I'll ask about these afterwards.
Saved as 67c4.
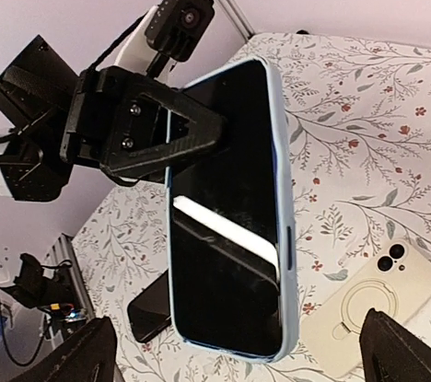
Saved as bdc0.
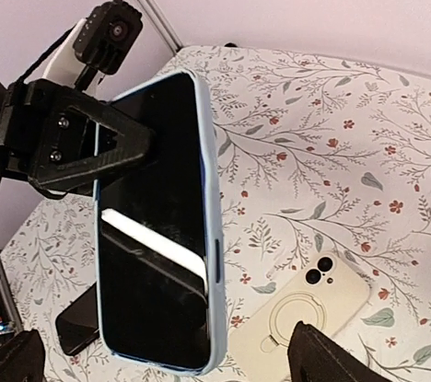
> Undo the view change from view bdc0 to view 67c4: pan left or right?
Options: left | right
right
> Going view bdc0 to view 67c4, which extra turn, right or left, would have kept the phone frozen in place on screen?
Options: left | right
right
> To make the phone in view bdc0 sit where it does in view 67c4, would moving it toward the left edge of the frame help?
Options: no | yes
no
